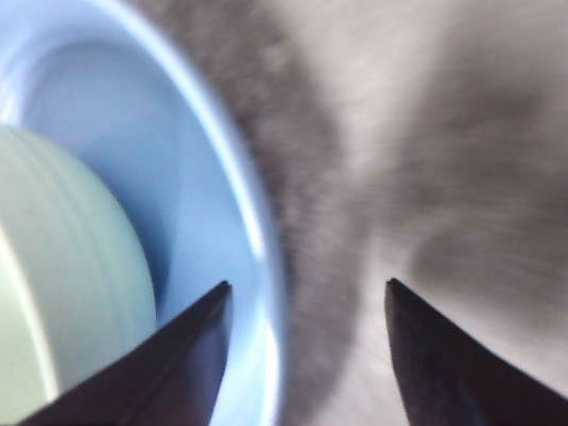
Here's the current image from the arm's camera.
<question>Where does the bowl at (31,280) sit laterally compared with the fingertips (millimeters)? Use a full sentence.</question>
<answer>The off-center distance of the bowl at (31,280) from the gripper centerline is 66 millimeters to the left.</answer>
